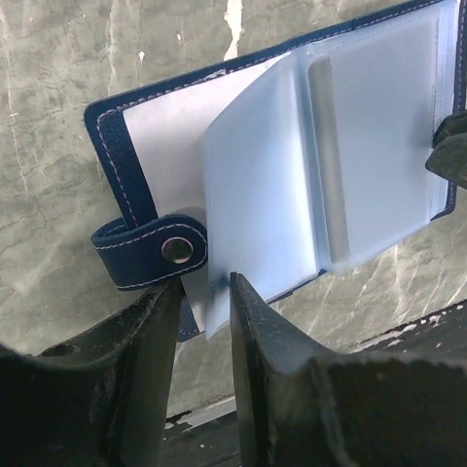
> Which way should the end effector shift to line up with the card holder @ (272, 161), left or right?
right
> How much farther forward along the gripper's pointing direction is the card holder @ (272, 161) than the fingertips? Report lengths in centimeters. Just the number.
3.1
